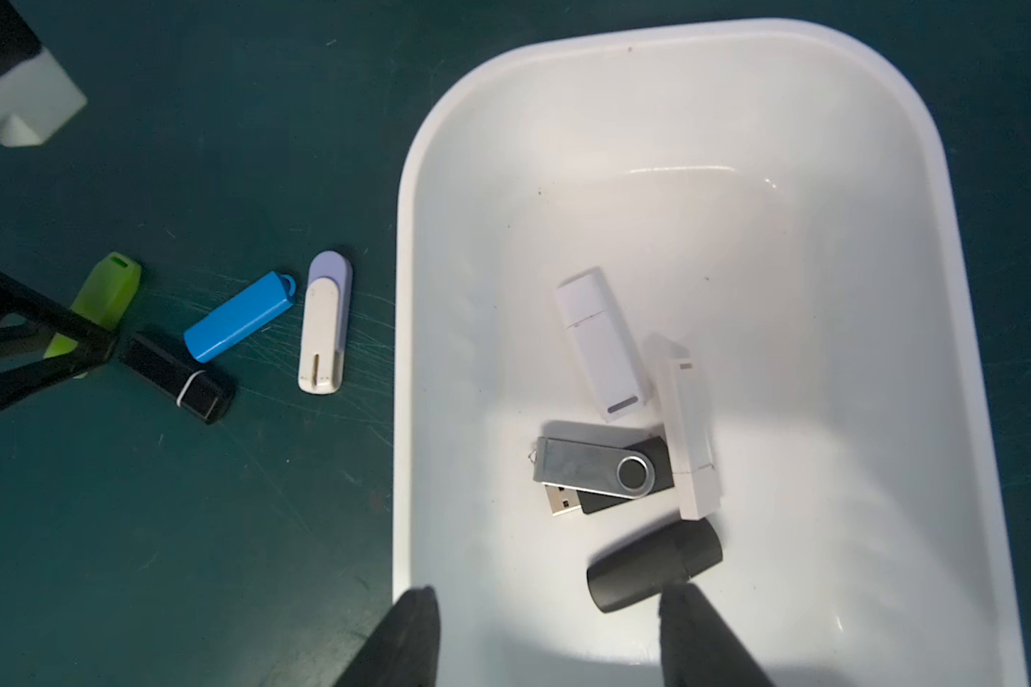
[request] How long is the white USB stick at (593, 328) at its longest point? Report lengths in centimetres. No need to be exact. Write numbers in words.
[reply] Six centimetres.
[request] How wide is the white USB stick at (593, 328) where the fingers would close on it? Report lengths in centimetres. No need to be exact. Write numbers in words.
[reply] Two centimetres.
